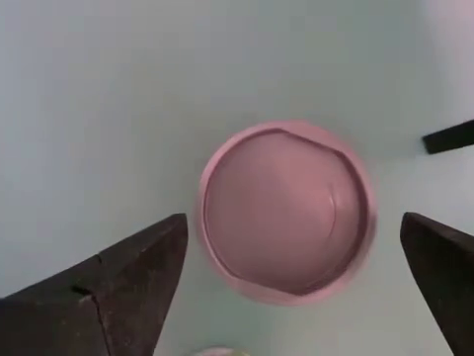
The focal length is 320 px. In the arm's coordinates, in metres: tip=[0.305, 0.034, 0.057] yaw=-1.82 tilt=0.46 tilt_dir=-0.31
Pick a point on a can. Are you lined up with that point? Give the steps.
Can: at (285, 210)
Where the gripper would land: (299, 230)
Gap right in the picture: about -0.006 m
Gap up in the picture: about 0.007 m
Picture right, in the arm's axes = (cos(yaw), sin(yaw)) = (cos(-1.82), sin(-1.82)) = (-0.247, -0.969)
Picture up, in the arm's axes = (-sin(yaw), cos(yaw)) = (0.969, -0.247)
Move = gap right * picture right + gap up * picture up = -0.006 * (-0.247, -0.969) + 0.007 * (0.969, -0.247) = (0.008, 0.004) m
New position = tip + move = (0.305, 0.034) + (0.008, 0.004) = (0.313, 0.038) m
Length of the move = sqrt(0.008^2 + 0.004^2) = 0.009 m
Lined up (within 0.02 m)? 0.009 < 0.02, so yes
